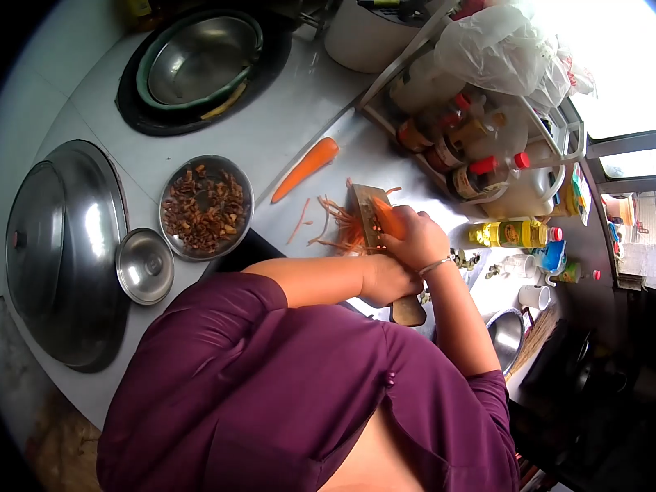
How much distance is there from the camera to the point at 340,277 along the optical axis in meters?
0.338

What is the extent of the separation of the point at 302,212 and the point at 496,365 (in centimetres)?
48.2

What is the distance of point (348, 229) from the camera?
0.565 meters

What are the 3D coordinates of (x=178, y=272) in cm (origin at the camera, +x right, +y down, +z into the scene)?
(-30.3, 5.0, 44.3)

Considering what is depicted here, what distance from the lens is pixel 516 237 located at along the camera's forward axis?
0.524 metres

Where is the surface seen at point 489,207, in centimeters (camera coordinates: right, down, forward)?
(45.4, -11.4, 60.7)

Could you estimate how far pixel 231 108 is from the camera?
0.474m

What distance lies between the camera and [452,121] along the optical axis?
43.5 cm

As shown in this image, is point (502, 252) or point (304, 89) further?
point (502, 252)

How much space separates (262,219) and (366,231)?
0.732 ft

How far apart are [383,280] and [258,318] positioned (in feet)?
0.671

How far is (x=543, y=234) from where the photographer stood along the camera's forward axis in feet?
1.561

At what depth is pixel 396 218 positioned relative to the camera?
42.3 centimetres

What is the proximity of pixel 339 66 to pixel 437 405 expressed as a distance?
68.2 cm

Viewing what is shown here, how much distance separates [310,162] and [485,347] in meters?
0.481

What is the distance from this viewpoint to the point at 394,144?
1.991 feet

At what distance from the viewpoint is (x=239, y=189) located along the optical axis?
476 millimetres

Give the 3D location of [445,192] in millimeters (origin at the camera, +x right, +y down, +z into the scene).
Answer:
(315, -147, 624)

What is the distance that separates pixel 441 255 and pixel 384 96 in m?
0.421

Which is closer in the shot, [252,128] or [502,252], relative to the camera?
[252,128]
